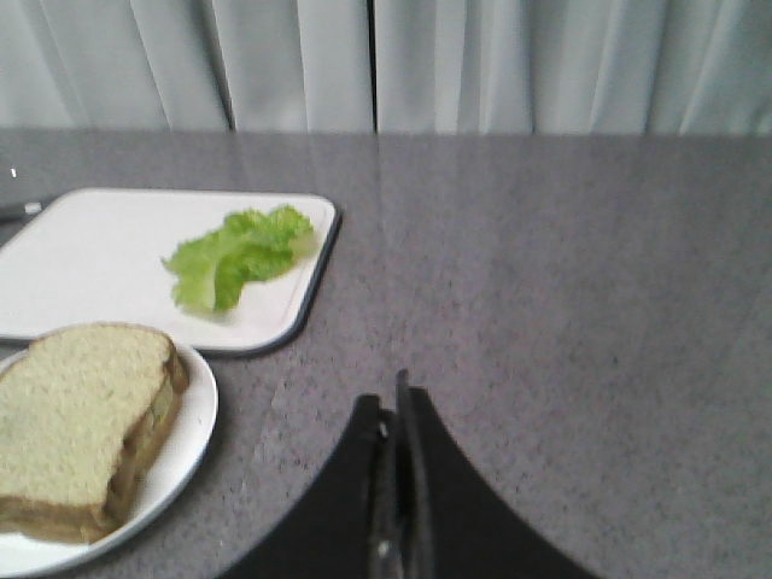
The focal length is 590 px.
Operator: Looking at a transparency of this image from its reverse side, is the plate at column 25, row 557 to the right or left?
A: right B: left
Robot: A
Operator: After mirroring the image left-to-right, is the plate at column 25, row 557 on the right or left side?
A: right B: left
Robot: A
